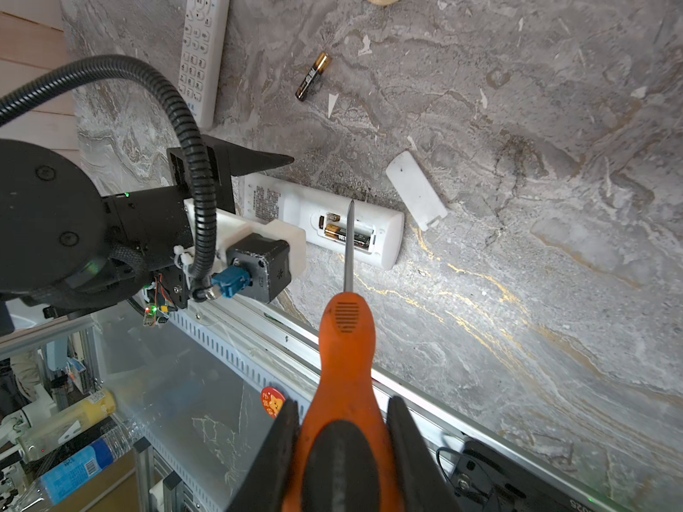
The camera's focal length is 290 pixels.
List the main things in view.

A screwdriver, two white remotes, batteries, a white cover, a black robot arm with a ridged cable, and some bottles are in view.

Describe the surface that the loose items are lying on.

A grey marble-patterned surface

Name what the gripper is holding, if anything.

An orange and black screwdriver

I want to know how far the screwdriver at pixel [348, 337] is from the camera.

The screwdriver at pixel [348, 337] sits about 10.1cm away.

